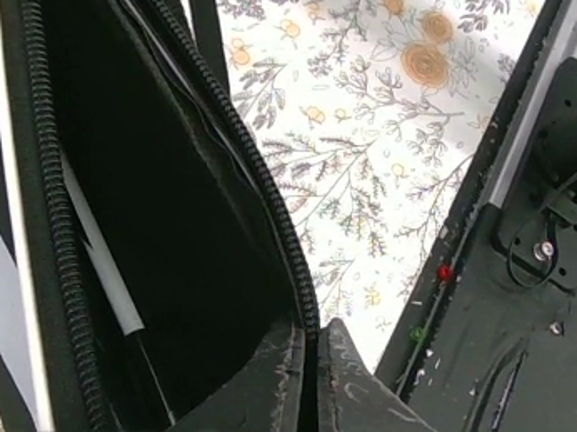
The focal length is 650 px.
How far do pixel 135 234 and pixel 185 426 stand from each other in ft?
0.29

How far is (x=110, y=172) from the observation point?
0.535ft

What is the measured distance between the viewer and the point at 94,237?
17.3 centimetres

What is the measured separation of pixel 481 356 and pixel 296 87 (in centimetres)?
21.6

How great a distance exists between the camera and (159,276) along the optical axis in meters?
0.17

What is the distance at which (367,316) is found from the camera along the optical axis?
0.40 m

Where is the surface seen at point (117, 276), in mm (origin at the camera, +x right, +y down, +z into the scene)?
(-45, 16, 175)

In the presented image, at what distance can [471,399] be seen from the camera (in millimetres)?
394

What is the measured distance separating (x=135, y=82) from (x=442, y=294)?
0.32 m

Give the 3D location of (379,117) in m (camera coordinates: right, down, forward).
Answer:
(0.064, -0.069, 0.458)

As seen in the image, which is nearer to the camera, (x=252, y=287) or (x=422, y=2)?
(x=252, y=287)

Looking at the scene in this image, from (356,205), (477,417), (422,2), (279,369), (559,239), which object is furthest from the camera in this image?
(422,2)

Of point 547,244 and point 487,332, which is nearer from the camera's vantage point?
point 487,332

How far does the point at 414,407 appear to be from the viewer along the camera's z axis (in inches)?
15.05

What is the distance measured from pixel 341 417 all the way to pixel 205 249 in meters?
0.08

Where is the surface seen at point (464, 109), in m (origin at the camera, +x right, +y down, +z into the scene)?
(0.132, -0.080, 0.486)

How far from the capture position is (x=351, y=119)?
45.1cm

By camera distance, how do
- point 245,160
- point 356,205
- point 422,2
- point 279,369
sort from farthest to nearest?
1. point 422,2
2. point 356,205
3. point 245,160
4. point 279,369

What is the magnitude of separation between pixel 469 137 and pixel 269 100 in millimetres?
153

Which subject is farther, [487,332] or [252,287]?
[487,332]

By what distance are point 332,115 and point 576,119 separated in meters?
0.18

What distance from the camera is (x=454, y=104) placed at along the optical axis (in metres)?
0.48

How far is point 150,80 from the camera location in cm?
14.5
